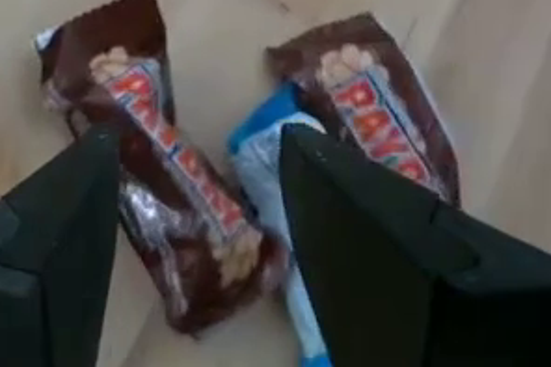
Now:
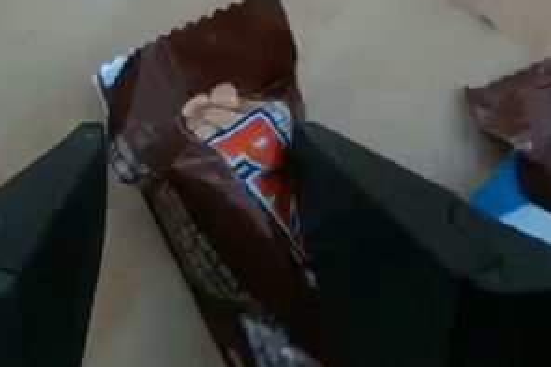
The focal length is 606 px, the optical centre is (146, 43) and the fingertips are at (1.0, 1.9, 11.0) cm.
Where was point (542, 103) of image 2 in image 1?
[309, 53]
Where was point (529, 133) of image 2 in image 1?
[301, 71]
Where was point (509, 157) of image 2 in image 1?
[287, 84]
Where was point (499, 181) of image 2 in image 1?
[283, 99]
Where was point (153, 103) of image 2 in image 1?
[71, 60]
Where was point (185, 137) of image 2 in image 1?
[91, 81]
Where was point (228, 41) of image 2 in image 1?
[120, 21]
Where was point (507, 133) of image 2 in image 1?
[290, 72]
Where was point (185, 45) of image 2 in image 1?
[91, 23]
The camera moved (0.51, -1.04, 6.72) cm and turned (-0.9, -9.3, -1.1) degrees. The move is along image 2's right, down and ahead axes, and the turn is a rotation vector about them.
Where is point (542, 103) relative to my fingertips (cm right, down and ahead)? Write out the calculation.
Match in image 1: (309, 53)
Lens distortion: small
Without the rotation = (309, 53) rotated by (0.9, 9.3, 1.1) degrees = (420, 48)
Parallax in x = 420 - 542 = -122 px
Pixels from centre = 420 - 146 = 274 px
Depth = (focal length * move right - pixels from centre * move ahead) / parallax = (606 * 0.51 - 274 * 6.72) / (-122) = (309.06 - 1841.28) / (-122) = -1532.22 / (-122) = 12.6 cm
Right of the camera = (x - centre x) * depth / focal length = (542 - 146) * 12.6 / 606 = 8.2 cm
Down from the camera = (y - centre y) * depth / focal length = (103 - 43) * 12.6 / 606 = 1.2 cm
Offset = (right, down, depth) - fingertips = (8.2, 1.2, 12.6) - (1.0, 1.9, 11.0) = (7.2, -0.7, 1.6) cm
Between the fingers? no
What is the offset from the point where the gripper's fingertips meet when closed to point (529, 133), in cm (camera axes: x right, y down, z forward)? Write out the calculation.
Match in image 1: (301, 71)
Lens distortion: small
Without the rotation = (301, 71) rotated by (0.9, 9.3, 1.1) degrees = (411, 67)
Parallax in x = 411 - 529 = -118 px
Pixels from centre = 411 - 146 = 265 px
Depth = (focal length * move right - pixels from centre * move ahead) / parallax = (606 * 0.51 - 265 * 6.72) / (-118) = (309.06 - 1780.8) / (-118) = -1471.74 / (-118) = 12.5 cm
Right of the camera = (x - centre x) * depth / focal length = (529 - 146) * 12.5 / 606 = 7.9 cm
Down from the camera = (y - centre y) * depth / focal length = (133 - 43) * 12.5 / 606 = 1.9 cm
Offset = (right, down, depth) - fingertips = (7.9, 1.9, 12.5) - (1.0, 1.9, 11.0) = (6.9, 0.0, 1.5) cm
Between the fingers? no
